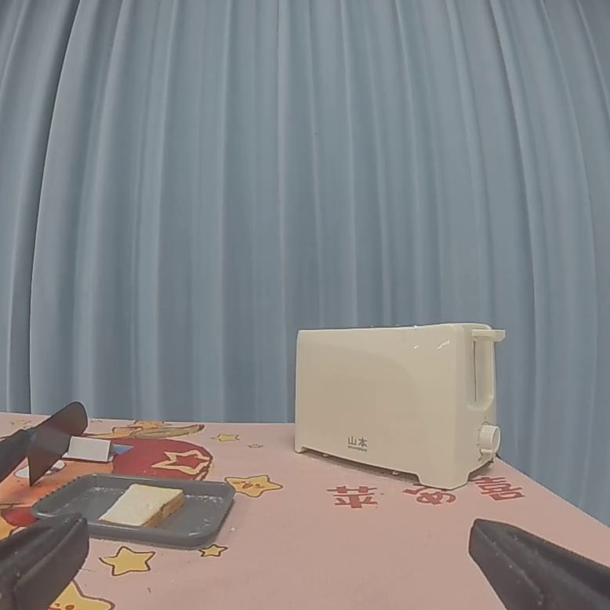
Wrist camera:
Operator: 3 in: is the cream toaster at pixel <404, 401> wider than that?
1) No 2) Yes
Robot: 2
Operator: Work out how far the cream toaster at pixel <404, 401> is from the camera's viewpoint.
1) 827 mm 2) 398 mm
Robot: 2
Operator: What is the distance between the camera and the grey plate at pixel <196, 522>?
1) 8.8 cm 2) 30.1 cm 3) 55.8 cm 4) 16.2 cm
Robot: 2
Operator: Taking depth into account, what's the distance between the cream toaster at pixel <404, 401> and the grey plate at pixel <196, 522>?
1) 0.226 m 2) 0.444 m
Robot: 1
